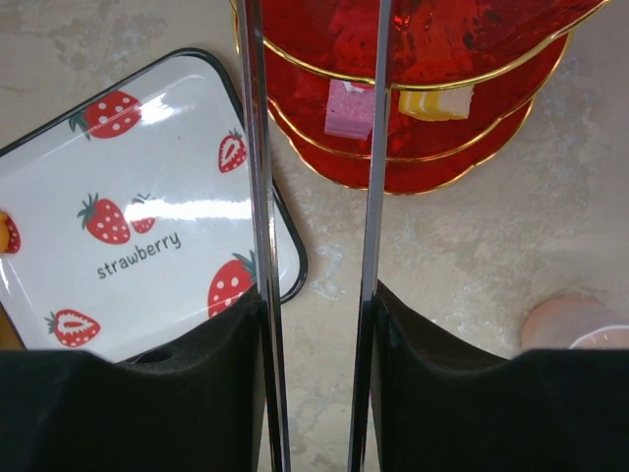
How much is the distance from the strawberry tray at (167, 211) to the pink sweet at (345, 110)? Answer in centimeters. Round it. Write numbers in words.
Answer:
Twenty-six centimetres
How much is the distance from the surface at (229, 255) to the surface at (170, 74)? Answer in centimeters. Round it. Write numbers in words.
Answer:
Nineteen centimetres
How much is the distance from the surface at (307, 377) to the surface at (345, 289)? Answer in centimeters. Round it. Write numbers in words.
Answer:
Eleven centimetres
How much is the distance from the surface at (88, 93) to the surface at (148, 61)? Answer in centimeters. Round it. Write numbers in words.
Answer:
Eight centimetres
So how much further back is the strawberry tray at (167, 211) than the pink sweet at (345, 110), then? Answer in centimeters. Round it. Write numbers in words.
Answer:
Nineteen centimetres
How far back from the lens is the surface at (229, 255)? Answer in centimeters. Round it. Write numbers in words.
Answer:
Forty centimetres
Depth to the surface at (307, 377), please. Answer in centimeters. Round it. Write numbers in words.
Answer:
Forty-two centimetres
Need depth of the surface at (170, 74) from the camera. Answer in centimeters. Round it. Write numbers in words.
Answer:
Thirty-eight centimetres
